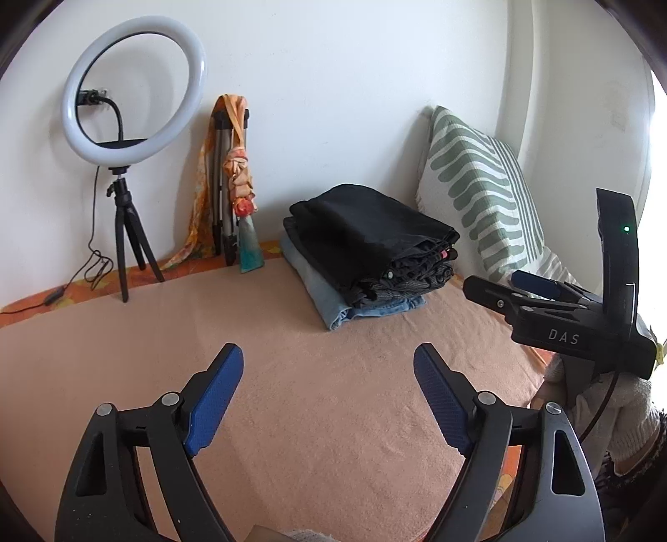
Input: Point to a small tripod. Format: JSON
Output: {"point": [123, 198]}
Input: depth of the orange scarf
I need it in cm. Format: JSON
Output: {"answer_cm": 35.8}
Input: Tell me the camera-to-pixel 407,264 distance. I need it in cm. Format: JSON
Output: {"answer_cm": 35.1}
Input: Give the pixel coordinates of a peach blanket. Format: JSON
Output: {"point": [292, 375]}
